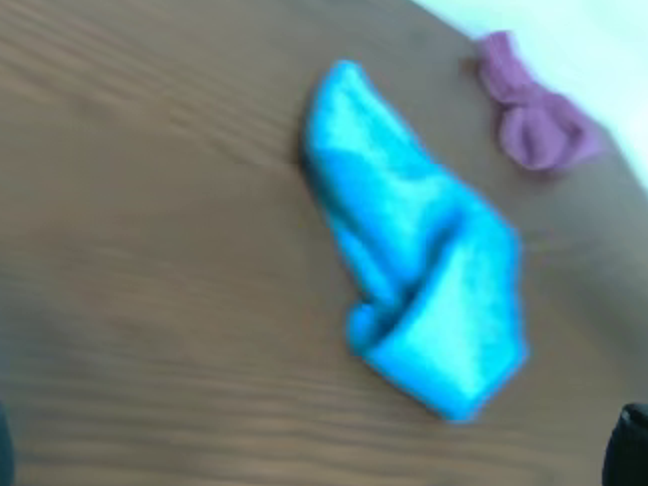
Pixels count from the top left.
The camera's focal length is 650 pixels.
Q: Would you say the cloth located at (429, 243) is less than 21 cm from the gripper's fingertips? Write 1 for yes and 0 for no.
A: 0
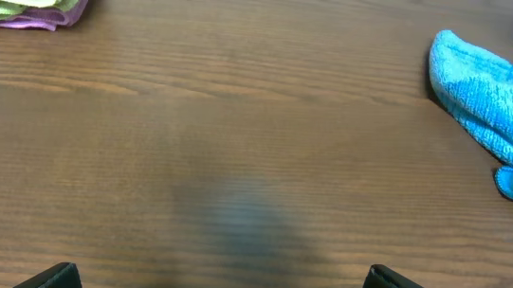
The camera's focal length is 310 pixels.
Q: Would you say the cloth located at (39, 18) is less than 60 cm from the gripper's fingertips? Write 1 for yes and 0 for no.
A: 1
